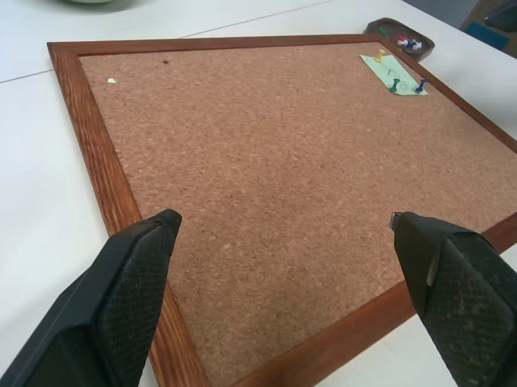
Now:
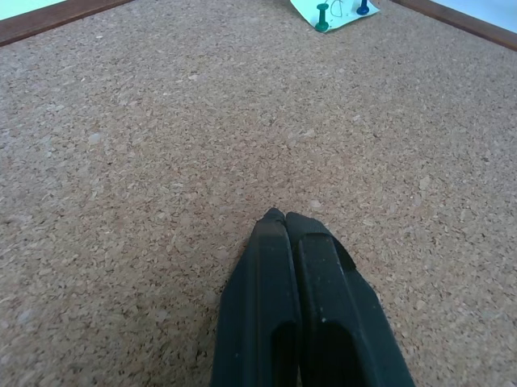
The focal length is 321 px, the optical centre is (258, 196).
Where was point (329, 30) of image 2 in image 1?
[397, 93]
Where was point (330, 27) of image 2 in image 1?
[397, 92]
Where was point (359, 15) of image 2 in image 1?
[415, 93]
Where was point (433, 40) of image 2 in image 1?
[453, 118]
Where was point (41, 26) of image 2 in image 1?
[258, 44]
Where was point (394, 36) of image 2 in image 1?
[431, 108]
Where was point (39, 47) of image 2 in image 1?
[256, 53]
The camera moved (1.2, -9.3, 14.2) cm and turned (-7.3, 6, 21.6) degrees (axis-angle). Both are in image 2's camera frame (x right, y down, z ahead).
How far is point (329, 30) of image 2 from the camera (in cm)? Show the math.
Match in image 1: (397, 93)
Lens distortion: small
Corrected for the turn = (397, 93) rotated by (7.3, -6, -21.6) degrees = (311, 11)
Disparity in y = 11 - 30 = -19 px
Pixels from centre = 11 - 196 = -185 px
Depth = (focal length × move down - pixels from centre × move ahead) / disparity = (321 × (-9.3) - (-185) × 14.2) / (-19) = (-2985.3 - (-2627)) / (-19) = -358.3 / (-19) = 18.9 cm
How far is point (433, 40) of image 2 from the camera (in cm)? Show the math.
Match in image 1: (453, 118)
Lens distortion: small
Corrected for the turn = (453, 118) rotated by (7.3, -6, -21.6) degrees = (370, 18)
Disparity in x = 370 - 433 = -63 px
Pixels from centre = 370 - 258 = 112 px
Depth = (focal length × move right - pixels from centre × move ahead) / disparity = (321 × 1.2 - 112 × 14.2) / (-63) = (385.2 - 1590.4) / (-63) = -1205.2 / (-63) = 19.1 cm
